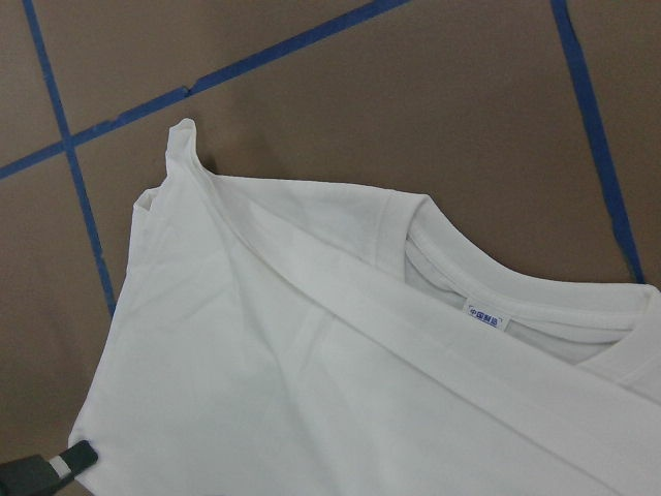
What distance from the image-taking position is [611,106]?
0.948ft

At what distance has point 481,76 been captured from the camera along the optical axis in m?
0.309

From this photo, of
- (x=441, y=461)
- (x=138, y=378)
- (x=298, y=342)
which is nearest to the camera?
(x=441, y=461)

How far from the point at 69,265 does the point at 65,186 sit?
68 mm

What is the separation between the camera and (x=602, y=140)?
0.956ft

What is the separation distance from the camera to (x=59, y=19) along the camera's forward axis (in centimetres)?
40.1

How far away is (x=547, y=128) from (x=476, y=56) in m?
0.065

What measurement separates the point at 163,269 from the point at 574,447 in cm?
31.7

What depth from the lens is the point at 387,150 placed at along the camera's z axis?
1.081ft

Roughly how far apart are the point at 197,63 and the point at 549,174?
265 millimetres

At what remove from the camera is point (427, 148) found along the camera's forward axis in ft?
1.057

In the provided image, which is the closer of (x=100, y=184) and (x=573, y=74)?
(x=573, y=74)

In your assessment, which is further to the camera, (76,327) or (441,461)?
(76,327)

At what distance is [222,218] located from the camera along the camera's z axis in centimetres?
36.5

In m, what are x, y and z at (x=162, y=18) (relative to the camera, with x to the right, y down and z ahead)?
(-0.132, -0.178, 0.371)

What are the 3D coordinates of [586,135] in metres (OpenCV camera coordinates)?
(0.157, -0.068, 0.294)

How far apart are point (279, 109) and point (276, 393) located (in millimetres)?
213

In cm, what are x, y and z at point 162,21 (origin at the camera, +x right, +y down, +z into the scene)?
(-13.2, -17.5, 37.1)

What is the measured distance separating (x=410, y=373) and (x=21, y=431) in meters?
0.380

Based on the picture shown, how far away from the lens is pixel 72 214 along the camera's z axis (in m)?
0.411

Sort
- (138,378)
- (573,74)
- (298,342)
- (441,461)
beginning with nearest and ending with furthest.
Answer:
(573,74), (441,461), (298,342), (138,378)

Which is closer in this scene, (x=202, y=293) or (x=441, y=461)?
(x=441, y=461)

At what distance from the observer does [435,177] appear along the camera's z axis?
32.2cm
